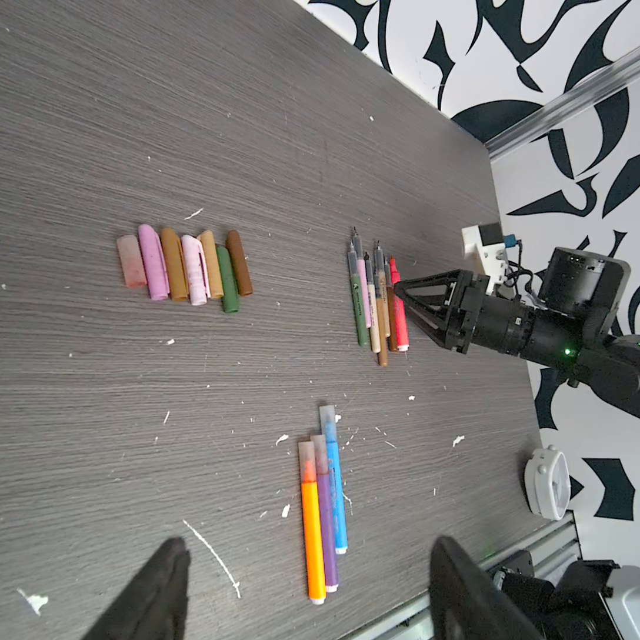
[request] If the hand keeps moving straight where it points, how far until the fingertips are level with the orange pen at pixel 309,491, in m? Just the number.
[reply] 0.214
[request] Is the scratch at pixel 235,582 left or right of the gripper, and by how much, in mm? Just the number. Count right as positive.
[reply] -56
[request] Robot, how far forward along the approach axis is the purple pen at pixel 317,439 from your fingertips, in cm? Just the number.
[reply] 25.0
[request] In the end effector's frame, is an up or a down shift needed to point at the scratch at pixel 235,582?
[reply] down
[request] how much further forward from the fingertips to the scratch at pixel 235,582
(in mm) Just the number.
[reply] 145
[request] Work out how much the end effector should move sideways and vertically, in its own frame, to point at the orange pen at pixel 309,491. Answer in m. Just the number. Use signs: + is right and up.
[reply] +0.007, -0.204
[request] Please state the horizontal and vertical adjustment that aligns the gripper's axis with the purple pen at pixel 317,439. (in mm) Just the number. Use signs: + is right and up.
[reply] +16, -176
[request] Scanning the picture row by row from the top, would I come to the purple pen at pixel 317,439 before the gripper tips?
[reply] yes
